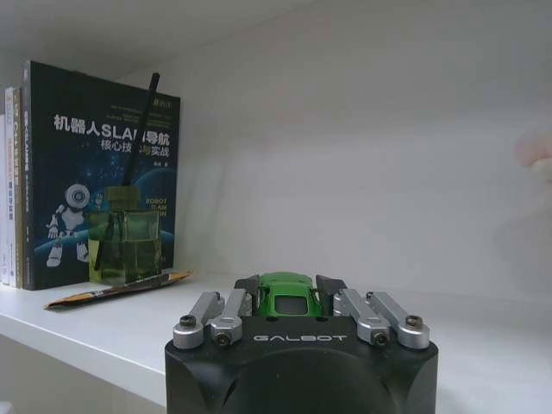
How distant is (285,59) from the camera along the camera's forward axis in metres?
0.411

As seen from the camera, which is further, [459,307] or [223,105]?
[223,105]

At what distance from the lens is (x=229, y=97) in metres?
0.460

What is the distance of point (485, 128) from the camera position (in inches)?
11.77

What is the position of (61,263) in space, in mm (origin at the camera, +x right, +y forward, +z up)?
(-250, 399, -63)

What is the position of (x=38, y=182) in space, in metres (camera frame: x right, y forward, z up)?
(-0.267, 0.382, 0.032)

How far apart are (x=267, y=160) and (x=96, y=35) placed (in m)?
0.288

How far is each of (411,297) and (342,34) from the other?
284 millimetres

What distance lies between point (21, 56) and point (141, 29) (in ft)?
0.723

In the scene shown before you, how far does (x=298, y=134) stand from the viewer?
0.403 meters

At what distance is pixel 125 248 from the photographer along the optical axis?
0.375 m

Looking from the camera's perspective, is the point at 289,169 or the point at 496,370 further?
the point at 289,169

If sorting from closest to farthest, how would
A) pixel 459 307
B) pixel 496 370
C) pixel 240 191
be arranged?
pixel 496 370, pixel 459 307, pixel 240 191

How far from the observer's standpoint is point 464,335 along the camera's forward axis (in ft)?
0.713

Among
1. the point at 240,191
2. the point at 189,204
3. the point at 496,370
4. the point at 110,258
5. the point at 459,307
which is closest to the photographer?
the point at 496,370

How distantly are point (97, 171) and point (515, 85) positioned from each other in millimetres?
459

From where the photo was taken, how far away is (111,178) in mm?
445

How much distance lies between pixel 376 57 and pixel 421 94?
6.3 cm

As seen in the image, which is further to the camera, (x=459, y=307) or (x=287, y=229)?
(x=287, y=229)

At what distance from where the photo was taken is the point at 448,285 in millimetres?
317

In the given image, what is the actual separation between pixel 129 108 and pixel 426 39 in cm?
37.0

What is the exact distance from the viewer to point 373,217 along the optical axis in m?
0.355

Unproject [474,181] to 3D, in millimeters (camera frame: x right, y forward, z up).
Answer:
(183, 304, 26)
